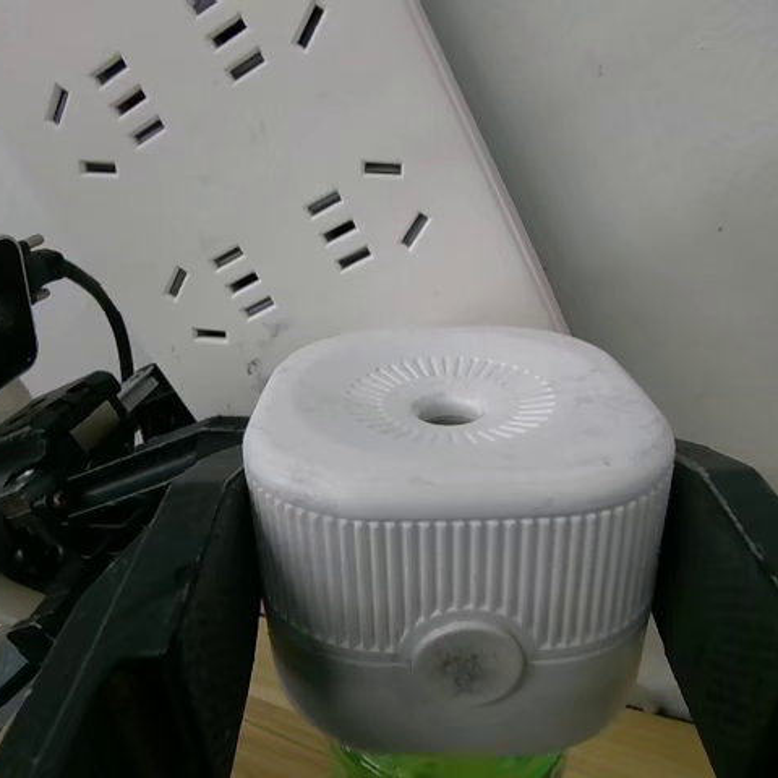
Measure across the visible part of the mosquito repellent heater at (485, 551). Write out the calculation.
True size ≈ 4.9 cm
Edge pixels: (260, 551), (658, 551)
Size in the image = 658 − 260 = 398 px
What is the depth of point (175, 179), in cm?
13.9
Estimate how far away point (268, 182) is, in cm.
13.8
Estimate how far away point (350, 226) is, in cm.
14.3
